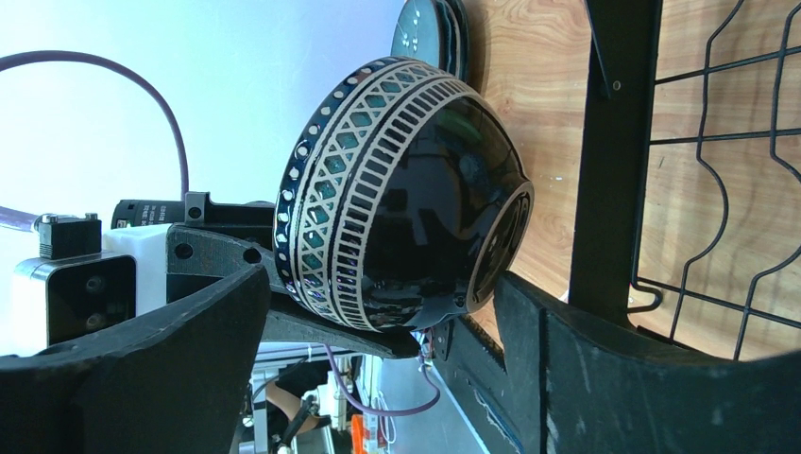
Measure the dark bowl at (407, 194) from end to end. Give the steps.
Physical size ≈ 9.4 cm
Opposite edges: (346, 325), (461, 81)
Size in the image = √((461 − 346)² + (325 − 81)²) = 270 px
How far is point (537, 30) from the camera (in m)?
0.401
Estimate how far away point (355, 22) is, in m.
0.808
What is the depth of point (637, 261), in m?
0.272
